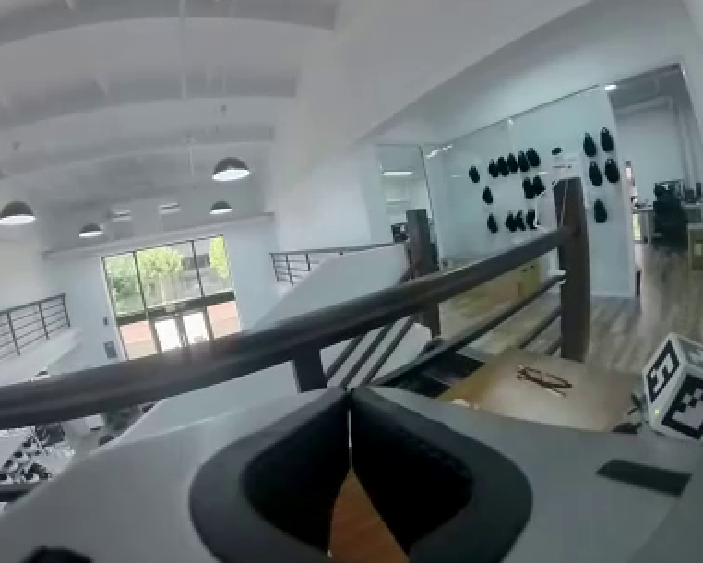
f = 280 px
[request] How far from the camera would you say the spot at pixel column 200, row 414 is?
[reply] 1.87 meters
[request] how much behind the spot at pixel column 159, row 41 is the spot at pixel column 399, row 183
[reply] 2.17 meters
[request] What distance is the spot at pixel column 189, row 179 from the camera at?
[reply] 5.29 meters
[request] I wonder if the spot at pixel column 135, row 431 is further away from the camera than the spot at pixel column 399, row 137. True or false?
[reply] false
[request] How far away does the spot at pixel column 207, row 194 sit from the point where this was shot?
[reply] 5.74 meters
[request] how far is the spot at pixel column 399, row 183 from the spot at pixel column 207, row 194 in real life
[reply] 4.36 meters
